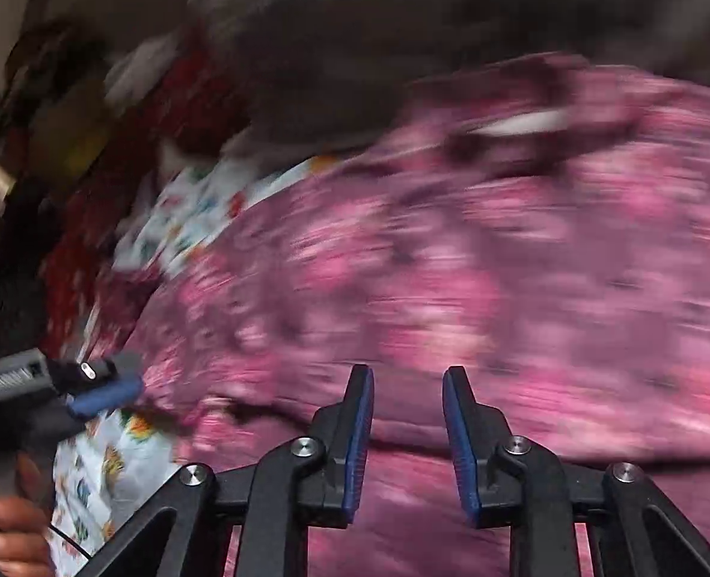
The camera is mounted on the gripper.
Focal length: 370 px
nearer to lens (pixel x=607, y=6 / pixel x=439, y=21)	Pixel x=607, y=6
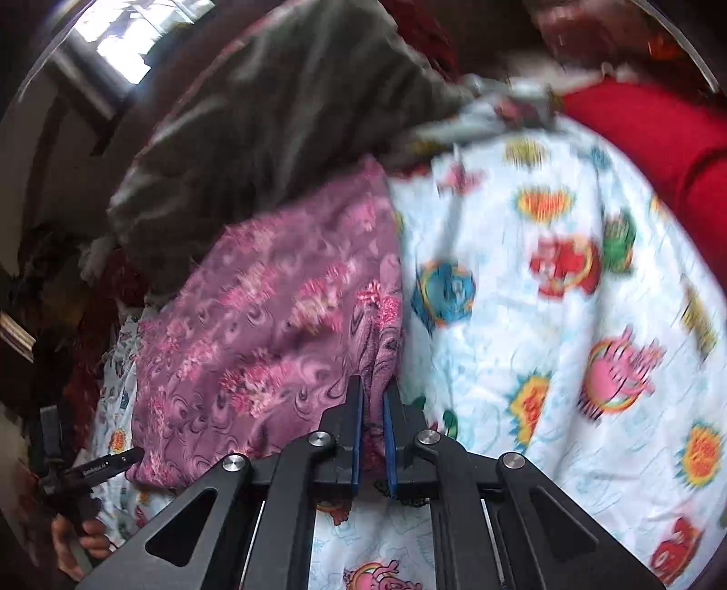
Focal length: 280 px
nearer to lens (pixel x=446, y=461 / pixel x=326, y=179)	Pixel x=446, y=461
